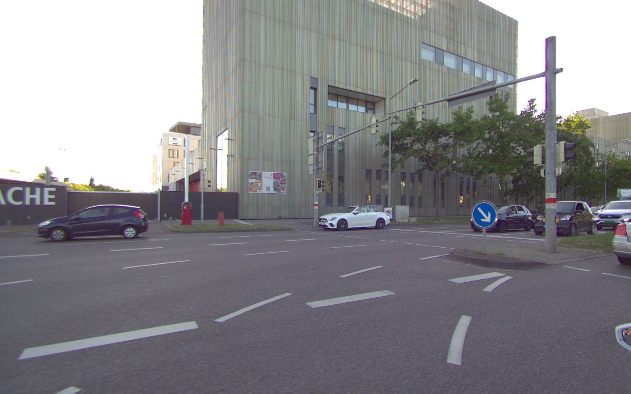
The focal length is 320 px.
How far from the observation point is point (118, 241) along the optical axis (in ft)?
40.0

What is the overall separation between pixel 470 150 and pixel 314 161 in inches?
828

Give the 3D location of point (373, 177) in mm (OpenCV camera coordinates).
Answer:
(5805, -2195, 33655)

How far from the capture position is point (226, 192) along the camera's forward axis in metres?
26.5

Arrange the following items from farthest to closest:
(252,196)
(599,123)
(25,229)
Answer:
(599,123), (252,196), (25,229)

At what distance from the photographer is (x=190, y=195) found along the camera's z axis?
25081 mm

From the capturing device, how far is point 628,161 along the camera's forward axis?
47.6 metres

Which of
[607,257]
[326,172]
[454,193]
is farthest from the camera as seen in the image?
[454,193]

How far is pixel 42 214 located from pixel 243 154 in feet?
44.5

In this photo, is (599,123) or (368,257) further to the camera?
(599,123)

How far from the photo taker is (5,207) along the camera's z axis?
19372 mm

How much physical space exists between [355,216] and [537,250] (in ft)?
34.9

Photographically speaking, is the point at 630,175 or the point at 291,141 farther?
the point at 630,175

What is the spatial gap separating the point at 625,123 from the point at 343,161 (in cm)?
8084

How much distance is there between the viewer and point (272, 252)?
9.12m

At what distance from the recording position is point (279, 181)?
28282 millimetres

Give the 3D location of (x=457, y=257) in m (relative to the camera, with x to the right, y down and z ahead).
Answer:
(3.44, 1.37, 7.98)

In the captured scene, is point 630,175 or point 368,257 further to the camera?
point 630,175

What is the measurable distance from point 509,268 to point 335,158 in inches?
980

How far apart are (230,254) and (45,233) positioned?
41.6ft

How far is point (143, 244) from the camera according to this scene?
11.1 metres

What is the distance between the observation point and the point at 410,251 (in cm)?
937

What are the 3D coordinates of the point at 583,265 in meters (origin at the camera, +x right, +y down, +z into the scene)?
(6.23, 1.50, 7.61)
